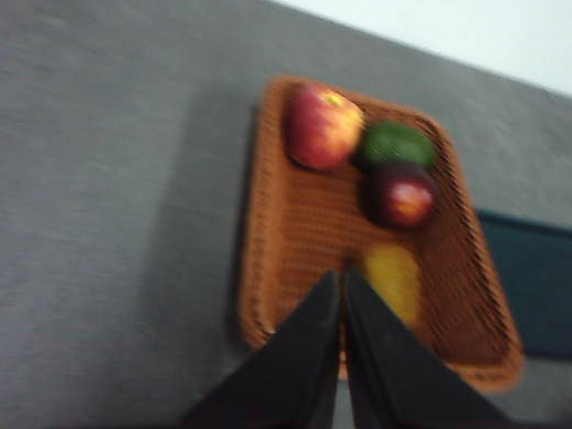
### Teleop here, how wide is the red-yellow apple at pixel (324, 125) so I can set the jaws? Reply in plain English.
The true width of the red-yellow apple at pixel (324, 125) is 6.7 cm.

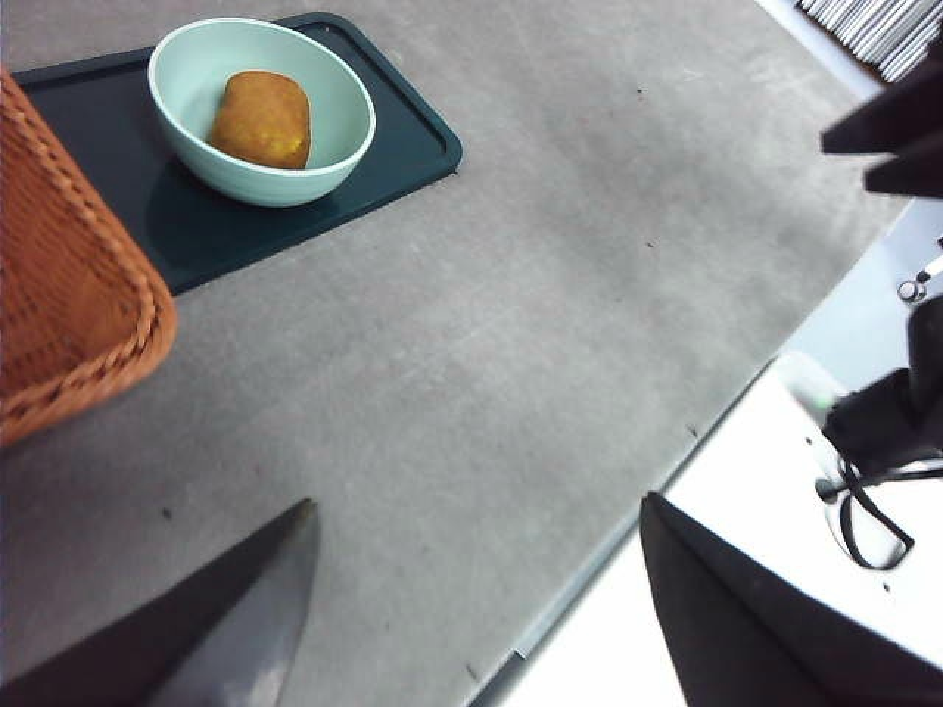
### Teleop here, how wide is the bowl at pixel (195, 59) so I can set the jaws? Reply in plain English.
The true width of the bowl at pixel (195, 59) is 12.2 cm.

